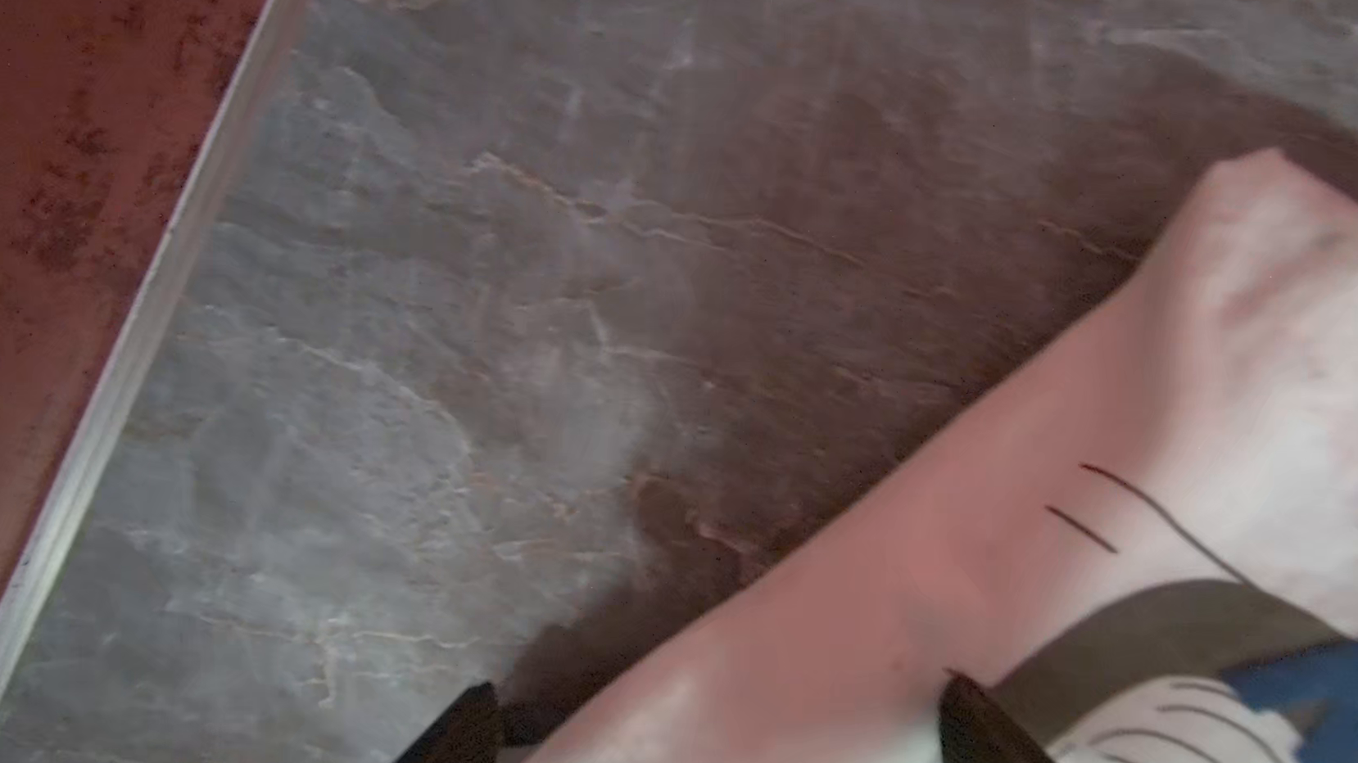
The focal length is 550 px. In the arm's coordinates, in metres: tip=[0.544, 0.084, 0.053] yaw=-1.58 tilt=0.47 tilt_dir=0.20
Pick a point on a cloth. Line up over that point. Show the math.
Cloth: at (1196, 539)
Spot straight below the gripper: (718, 696)
Gap right in the picture ≈ 0.080 m
Gap up in the picture ≈ 0.029 m
Picture right, in the arm's axes = (cos(yaw), sin(yaw)) = (cos(-1.58), sin(-1.58)) = (-0.009, -1.000)
Picture up, in the arm's axes = (-sin(yaw), cos(yaw)) = (1.000, -0.009)
Move = gap right * picture right + gap up * picture up = 0.080 * (-0.009, -1.000) + 0.029 * (1.000, -0.009) = (0.028, -0.080) m
Goal = tip + move = (0.544, 0.084) + (0.028, -0.080) = (0.572, 0.004) m
Distance to move = sqrt(0.028^2 + (-0.080)^2) = 0.085 m
Lined up to begin with (within 0.02 m)? 0.085 >= 0.02, so no
